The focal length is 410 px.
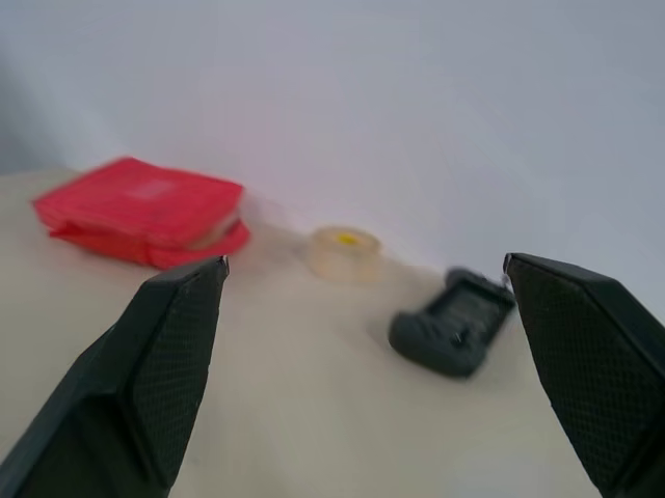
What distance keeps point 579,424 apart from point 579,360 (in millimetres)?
12

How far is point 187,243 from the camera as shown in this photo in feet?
1.695

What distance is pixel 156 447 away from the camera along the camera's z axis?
6.3 cm

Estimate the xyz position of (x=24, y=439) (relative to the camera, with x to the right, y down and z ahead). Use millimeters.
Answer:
(-39, 25, 53)

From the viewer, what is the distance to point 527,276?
9.3cm

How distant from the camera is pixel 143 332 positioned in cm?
6.3

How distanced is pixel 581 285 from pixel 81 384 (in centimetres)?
8.3

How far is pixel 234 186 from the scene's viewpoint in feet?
2.165

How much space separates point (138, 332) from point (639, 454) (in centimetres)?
7.8

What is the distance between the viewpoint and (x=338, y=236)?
0.632 m

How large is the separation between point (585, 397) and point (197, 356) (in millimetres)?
71

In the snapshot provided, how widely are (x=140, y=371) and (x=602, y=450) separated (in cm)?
7.5

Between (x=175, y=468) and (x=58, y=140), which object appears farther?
(x=58, y=140)

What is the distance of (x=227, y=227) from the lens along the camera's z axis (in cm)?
61.5

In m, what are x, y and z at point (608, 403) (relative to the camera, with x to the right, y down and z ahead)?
(0.046, 0.026, 0.066)

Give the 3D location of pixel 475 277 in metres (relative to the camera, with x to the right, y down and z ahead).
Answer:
(0.218, 0.046, 0.595)

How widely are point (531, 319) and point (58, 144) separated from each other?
0.986m

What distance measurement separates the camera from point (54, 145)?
848mm

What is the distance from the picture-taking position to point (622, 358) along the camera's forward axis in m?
0.063
